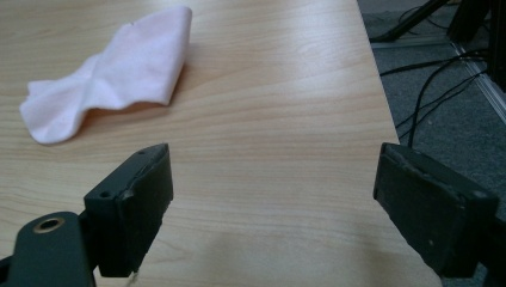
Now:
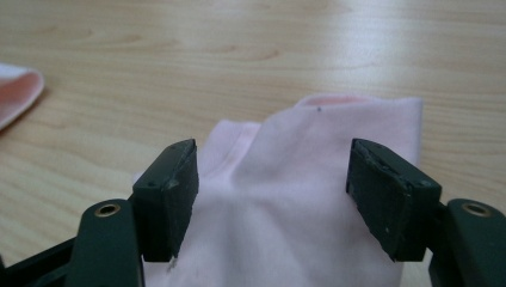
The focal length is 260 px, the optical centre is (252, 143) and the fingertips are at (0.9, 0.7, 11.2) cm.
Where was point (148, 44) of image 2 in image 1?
[56, 32]
